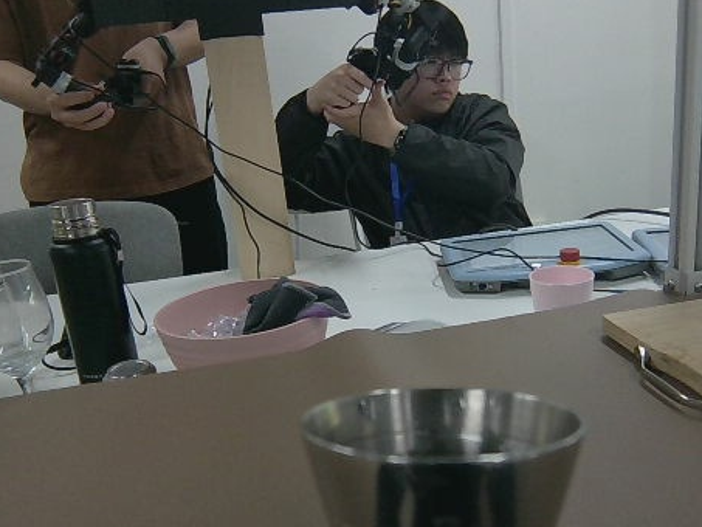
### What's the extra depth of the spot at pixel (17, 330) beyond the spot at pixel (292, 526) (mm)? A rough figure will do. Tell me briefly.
About 280 millimetres further away.

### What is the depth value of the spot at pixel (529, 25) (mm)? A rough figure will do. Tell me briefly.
Roughly 2640 millimetres from the viewpoint.

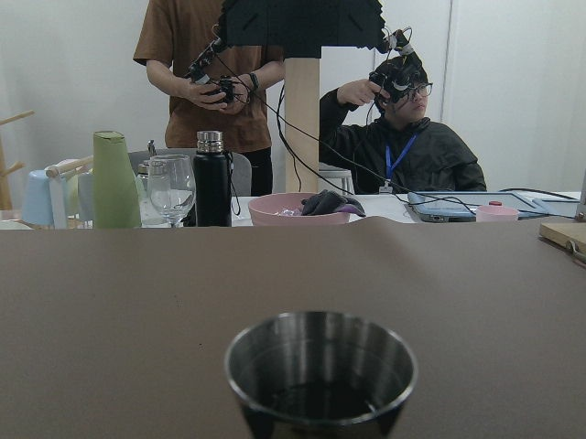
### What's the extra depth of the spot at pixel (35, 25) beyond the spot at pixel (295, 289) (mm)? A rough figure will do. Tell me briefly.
About 1812 millimetres further away.

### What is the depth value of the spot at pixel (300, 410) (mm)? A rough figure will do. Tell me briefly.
Roughly 121 millimetres from the viewpoint.

